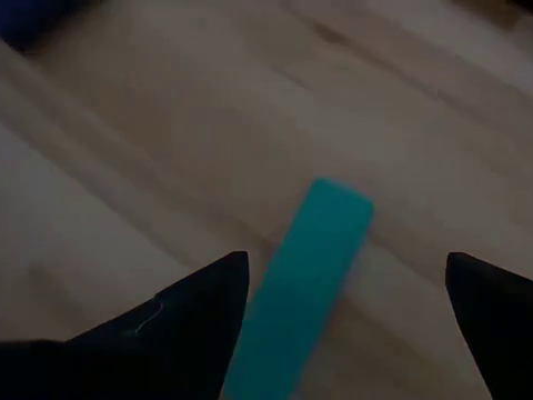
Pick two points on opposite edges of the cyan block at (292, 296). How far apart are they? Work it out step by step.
True size ≈ 2.6 cm
Edge pixels: (261, 281), (330, 315)
Size in pixels = √((330 - 261)² + (315 - 281)²) = 77 px
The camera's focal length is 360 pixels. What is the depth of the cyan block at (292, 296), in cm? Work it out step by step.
Distance from the camera = focal length × true size / size in pixels = 360 × 2.6 / 77 = 12.2 cm
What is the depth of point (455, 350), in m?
0.125
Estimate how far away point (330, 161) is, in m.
0.143
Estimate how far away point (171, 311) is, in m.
0.067
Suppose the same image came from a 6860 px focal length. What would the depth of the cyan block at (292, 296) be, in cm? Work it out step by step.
Distance from the camera = focal length × true size / size in pixels = 6860 × 2.6 / 77 = 231.6 cm
